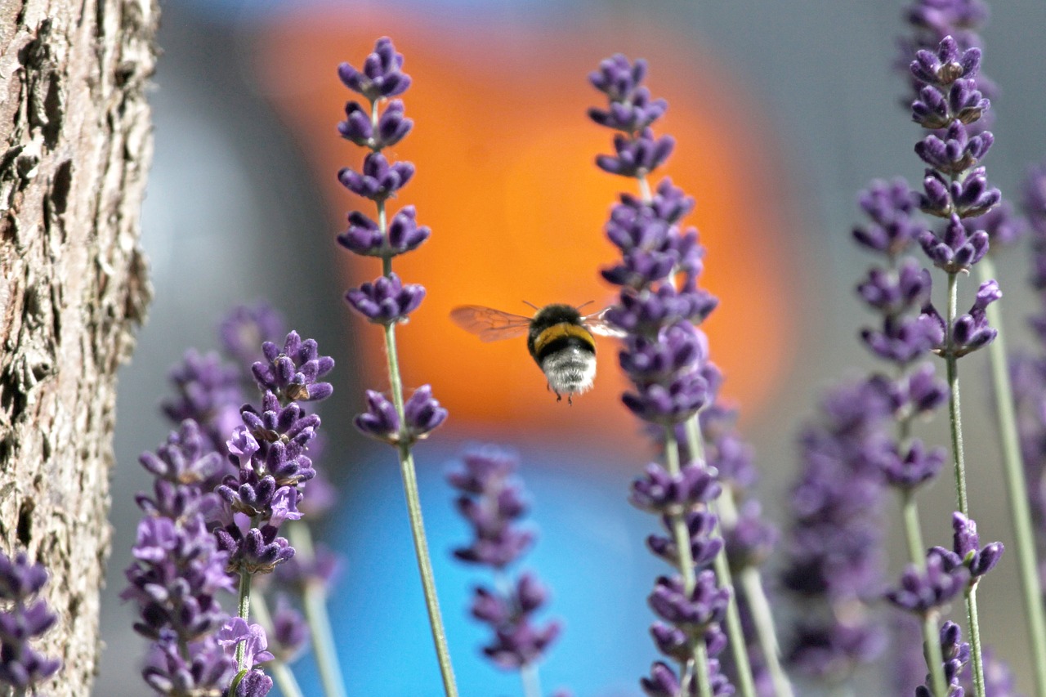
* **the lavender flower spike near [391, 288] size along longest axis (millimeters):** 117
* **the lavender flower spike near [391, 288] measured width (millimeters):** 13
* **the lavender plant near [954, 241] z-depth (millimeters):** 300
